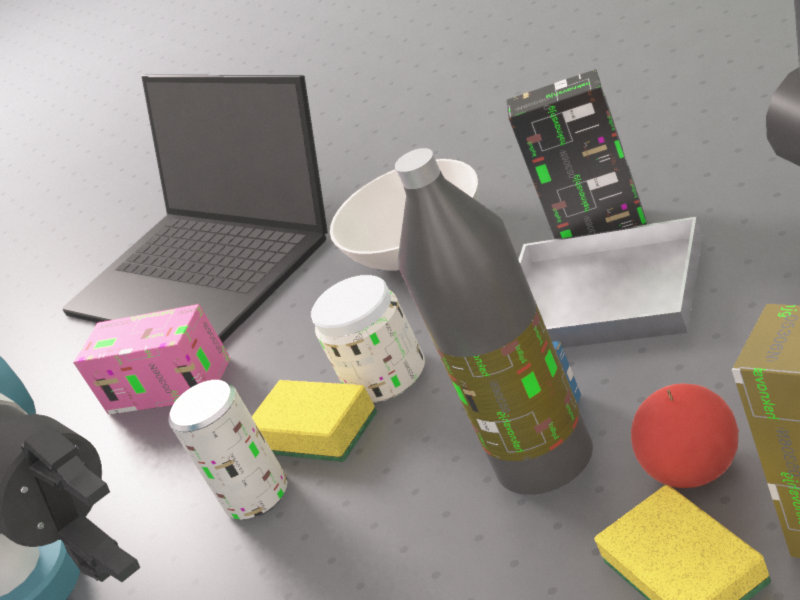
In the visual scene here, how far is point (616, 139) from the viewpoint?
1297 mm

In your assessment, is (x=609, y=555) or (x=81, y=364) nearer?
(x=609, y=555)

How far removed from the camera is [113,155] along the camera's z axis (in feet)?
6.781

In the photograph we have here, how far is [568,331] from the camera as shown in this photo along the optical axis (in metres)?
1.239

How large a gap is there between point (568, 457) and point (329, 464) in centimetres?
25.6

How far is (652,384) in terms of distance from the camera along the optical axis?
1.164 meters

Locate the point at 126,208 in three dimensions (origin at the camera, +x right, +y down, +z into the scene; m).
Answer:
(-0.390, -0.130, 1.888)

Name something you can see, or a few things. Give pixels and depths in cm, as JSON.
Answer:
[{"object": "box", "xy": [576, 157], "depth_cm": 130.9}, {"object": "laptop", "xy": [219, 201], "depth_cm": 170.4}]

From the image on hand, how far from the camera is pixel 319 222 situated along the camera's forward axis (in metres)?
1.583

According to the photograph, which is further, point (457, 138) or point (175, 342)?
point (457, 138)

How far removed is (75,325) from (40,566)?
1.603ft

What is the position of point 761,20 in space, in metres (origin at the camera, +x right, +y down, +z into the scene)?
(0.441, -0.341, 1.619)

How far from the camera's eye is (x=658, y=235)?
1319 mm

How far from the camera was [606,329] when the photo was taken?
1225mm

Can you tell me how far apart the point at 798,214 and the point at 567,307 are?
23.9 centimetres

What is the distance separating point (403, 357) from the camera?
1.274 metres

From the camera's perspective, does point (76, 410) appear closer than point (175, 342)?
No

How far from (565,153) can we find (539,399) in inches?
13.31
